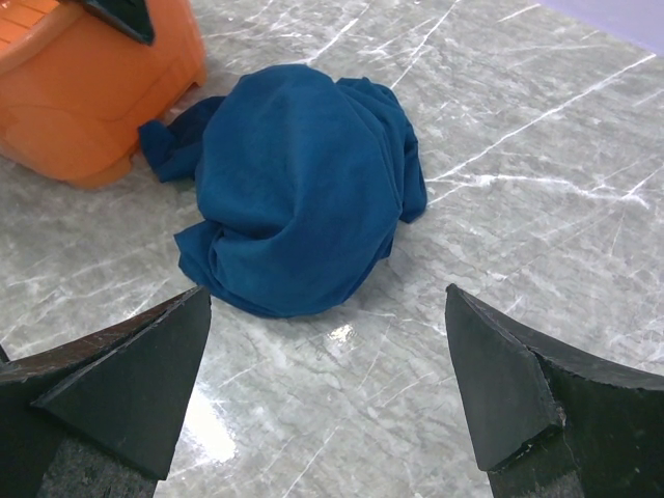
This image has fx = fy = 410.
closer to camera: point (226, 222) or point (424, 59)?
point (226, 222)

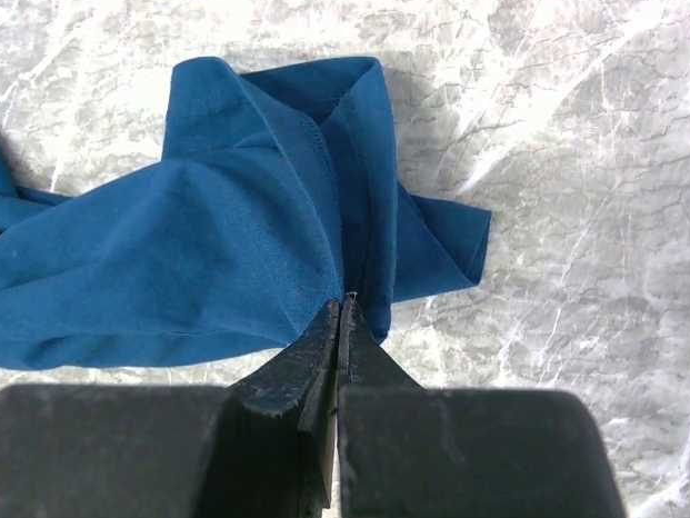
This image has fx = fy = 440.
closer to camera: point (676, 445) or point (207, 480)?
point (207, 480)

